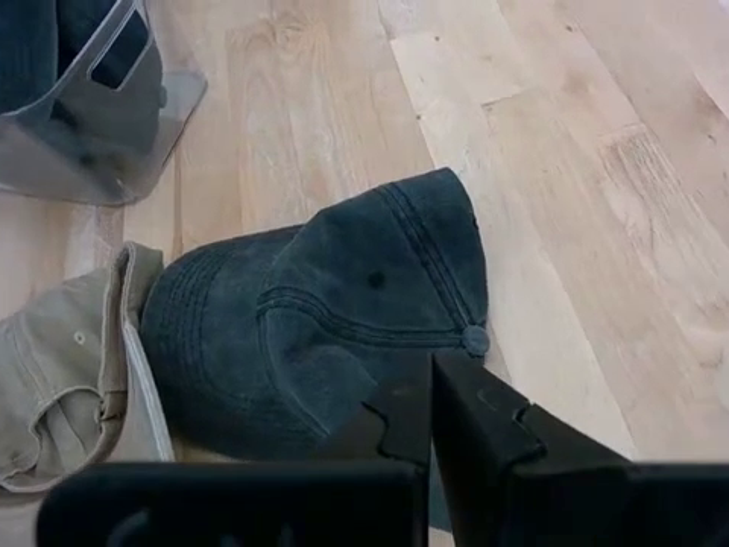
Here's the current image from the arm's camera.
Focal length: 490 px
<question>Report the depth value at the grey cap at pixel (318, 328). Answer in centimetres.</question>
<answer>About 25 cm from the camera.</answer>
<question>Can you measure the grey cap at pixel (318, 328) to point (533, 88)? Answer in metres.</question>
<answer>Just about 0.24 m.</answer>
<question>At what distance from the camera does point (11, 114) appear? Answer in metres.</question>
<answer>That's 0.29 m.</answer>
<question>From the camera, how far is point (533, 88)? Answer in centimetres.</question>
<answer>36 cm from the camera.</answer>
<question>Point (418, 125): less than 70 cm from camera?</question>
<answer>Yes</answer>
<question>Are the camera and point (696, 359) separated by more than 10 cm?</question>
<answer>Yes</answer>
